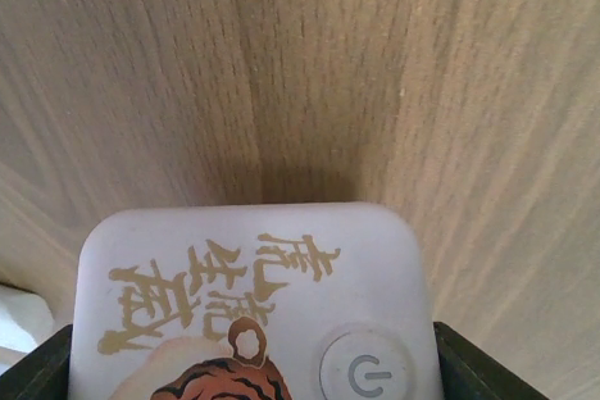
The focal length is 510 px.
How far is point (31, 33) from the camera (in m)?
0.090
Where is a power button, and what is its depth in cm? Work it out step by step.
Pixel: (364, 366)
Edge pixels: (319, 376), (410, 376)
Apparent size = 410 − 319 = 91 px
True size ≈ 1.4 cm
Distance from the camera = focal length × true size / apparent size = 510 × 1.4 / 91 = 7.8 cm
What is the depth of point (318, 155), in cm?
10.2
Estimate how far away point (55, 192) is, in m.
0.140
